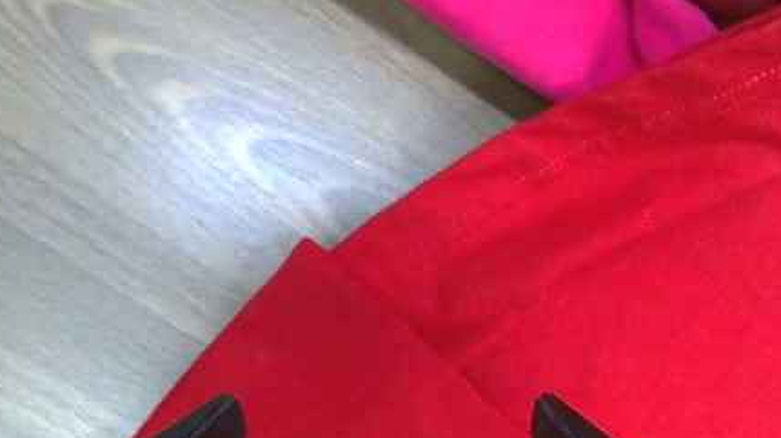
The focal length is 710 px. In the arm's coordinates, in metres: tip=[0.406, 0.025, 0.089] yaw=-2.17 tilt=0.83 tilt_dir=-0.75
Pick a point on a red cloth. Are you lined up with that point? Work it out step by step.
Red cloth: at (725, 251)
Going straight down, the gripper lands at: (354, 370)
Error right in the image ≈ 0.122 m
Error up in the image ≈ 0.037 m
Image right, in the arm's axes = (cos(yaw), sin(yaw)) = (cos(-2.17), sin(-2.17)) = (-0.564, -0.826)
Image up, in the arm's axes = (-sin(yaw), cos(yaw)) = (0.826, -0.564)
Move = error right × image right + error up × image up = 0.122 × (-0.564, -0.826) + 0.037 × (0.826, -0.564) = (-0.038, -0.122) m
Goal = tip + move = (0.406, 0.025) + (-0.038, -0.122) = (0.368, -0.097) m
Distance to move = √((-0.038)² + (-0.122)²) = 0.128 m
Lined up (within 0.02 m)? 0.128 ≥ 0.02, so no
